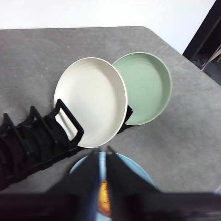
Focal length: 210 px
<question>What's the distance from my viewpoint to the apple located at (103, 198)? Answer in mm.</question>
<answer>422 mm</answer>
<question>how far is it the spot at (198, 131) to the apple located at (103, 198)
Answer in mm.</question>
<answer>408 mm</answer>
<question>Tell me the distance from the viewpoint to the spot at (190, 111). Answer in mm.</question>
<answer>743 mm</answer>
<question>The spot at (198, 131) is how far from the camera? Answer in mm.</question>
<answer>682 mm</answer>
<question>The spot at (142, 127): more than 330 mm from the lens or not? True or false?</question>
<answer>True</answer>
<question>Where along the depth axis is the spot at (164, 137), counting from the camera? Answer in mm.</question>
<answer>617 mm</answer>
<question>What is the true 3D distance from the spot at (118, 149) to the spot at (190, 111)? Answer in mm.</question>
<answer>345 mm</answer>
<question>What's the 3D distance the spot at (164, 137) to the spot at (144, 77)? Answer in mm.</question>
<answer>185 mm</answer>
